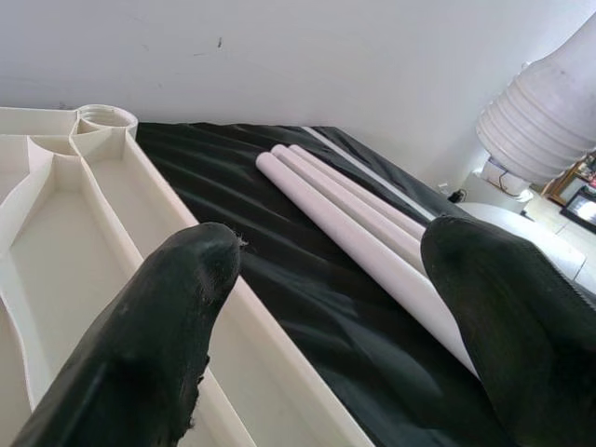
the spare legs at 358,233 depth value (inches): 15.0
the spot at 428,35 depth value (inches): 31.9
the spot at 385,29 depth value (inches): 29.9
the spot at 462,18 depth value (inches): 32.4
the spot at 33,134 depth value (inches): 13.1
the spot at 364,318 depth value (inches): 12.7
